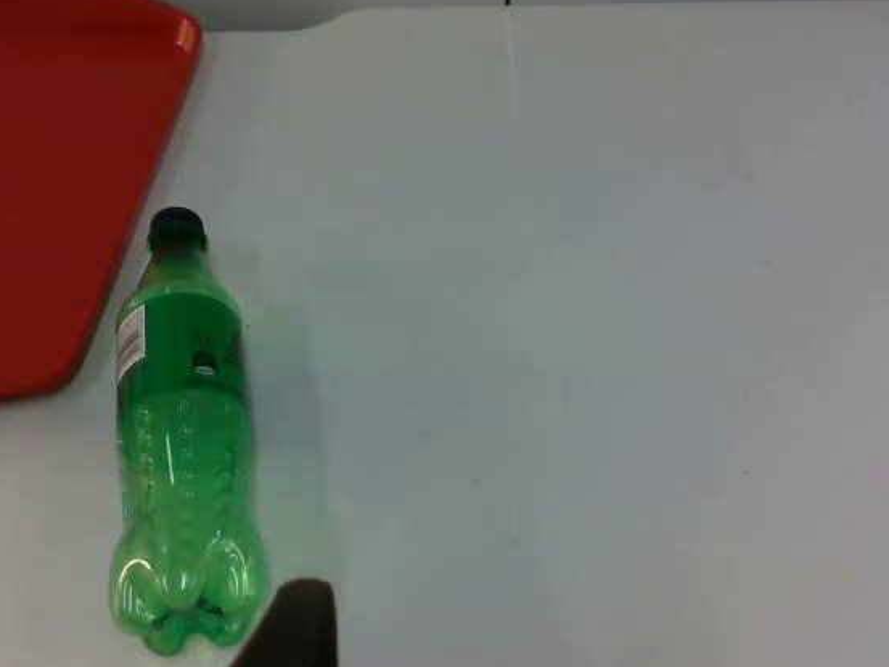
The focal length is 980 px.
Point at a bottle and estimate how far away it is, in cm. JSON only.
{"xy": [188, 563], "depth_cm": 38.2}
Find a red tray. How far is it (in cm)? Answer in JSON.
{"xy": [23, 97], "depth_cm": 65.5}
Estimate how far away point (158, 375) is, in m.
0.424
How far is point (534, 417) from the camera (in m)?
0.478
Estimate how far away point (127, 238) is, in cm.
56.4
